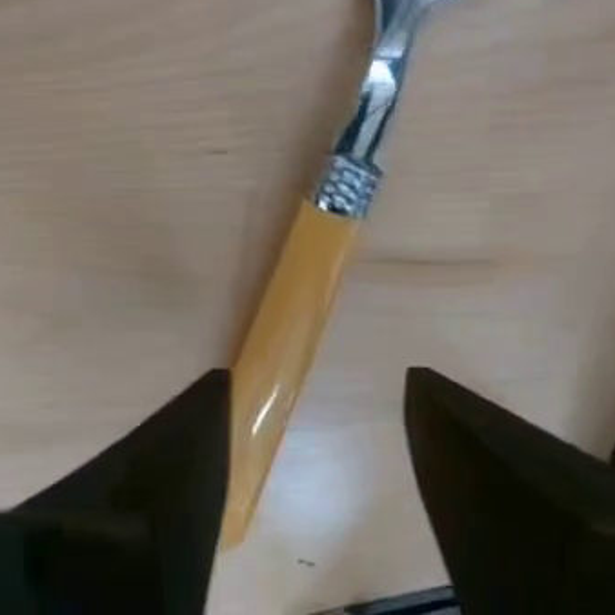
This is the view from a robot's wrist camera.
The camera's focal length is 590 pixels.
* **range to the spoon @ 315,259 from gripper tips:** 2.7cm
